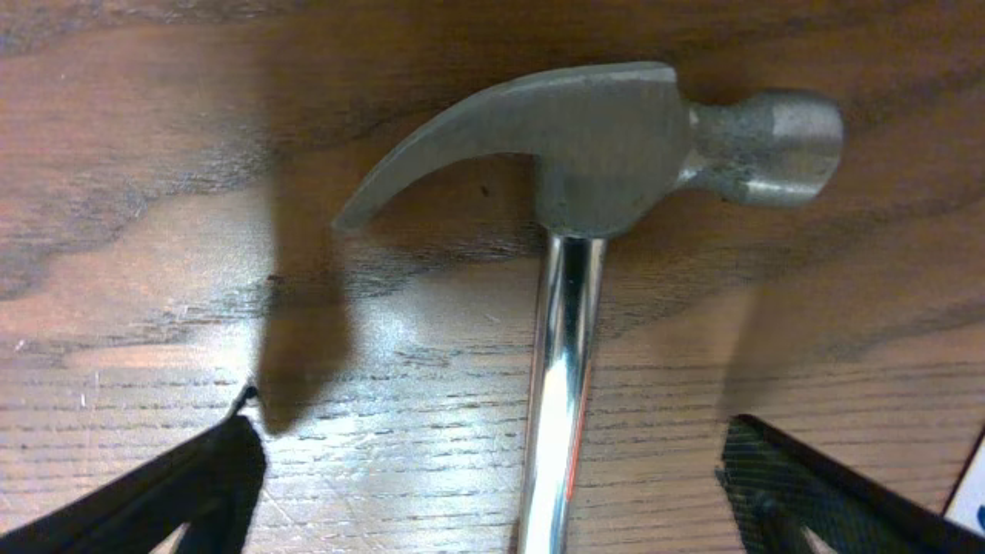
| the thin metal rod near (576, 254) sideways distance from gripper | right 14 millimeters |
